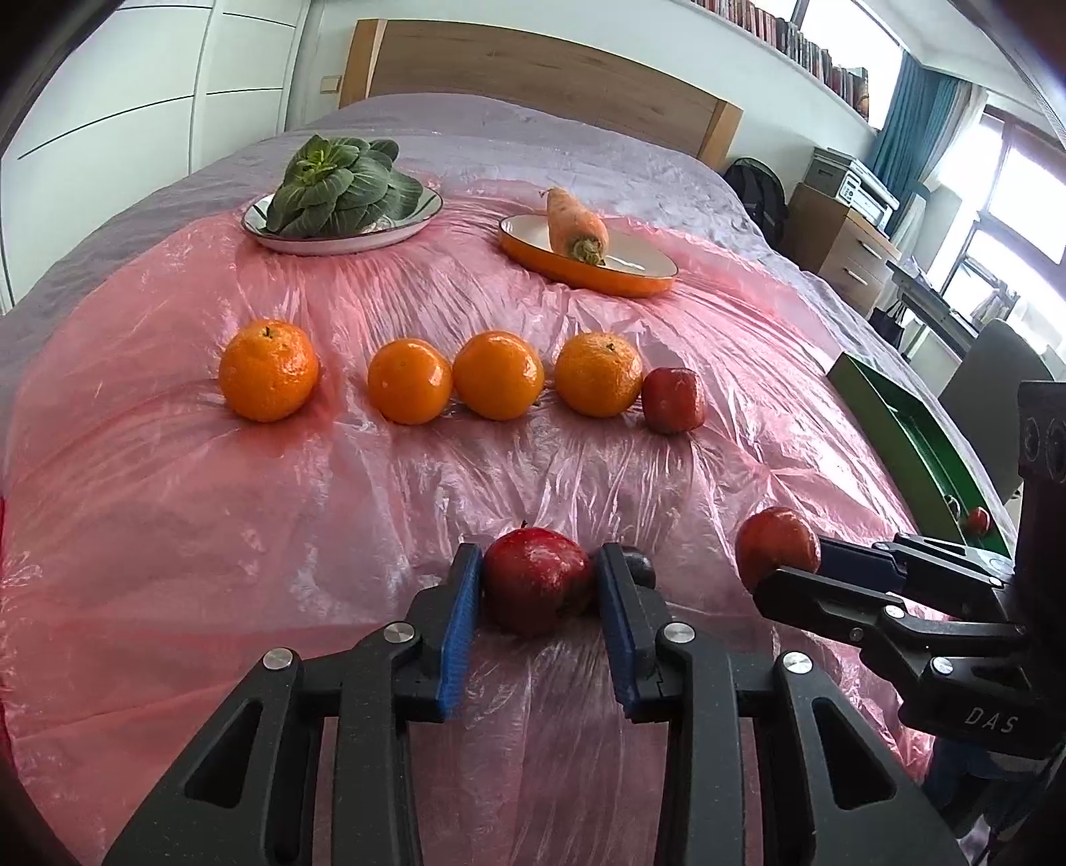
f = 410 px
What's the minimum gripper opening that fits around the dark red apple in centimeters? Just the number.
Answer: 3.3
How far into the scene is the dark red apple, counting from the camera in centimeters? Just the number.
Answer: 10.6
